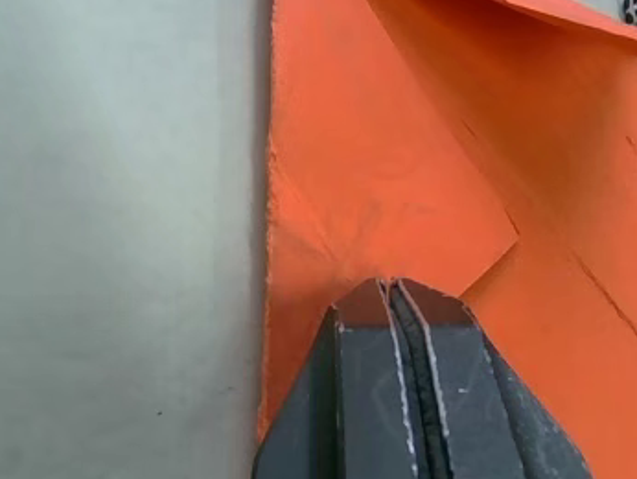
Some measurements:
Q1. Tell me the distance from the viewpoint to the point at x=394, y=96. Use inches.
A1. 4.5 in

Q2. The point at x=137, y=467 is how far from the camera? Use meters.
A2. 0.081 m

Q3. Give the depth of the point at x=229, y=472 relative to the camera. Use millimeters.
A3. 86 mm

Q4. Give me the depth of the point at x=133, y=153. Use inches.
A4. 3.8 in

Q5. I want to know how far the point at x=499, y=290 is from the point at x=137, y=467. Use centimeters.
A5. 6.3 cm

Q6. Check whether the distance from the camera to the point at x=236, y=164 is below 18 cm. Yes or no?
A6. Yes

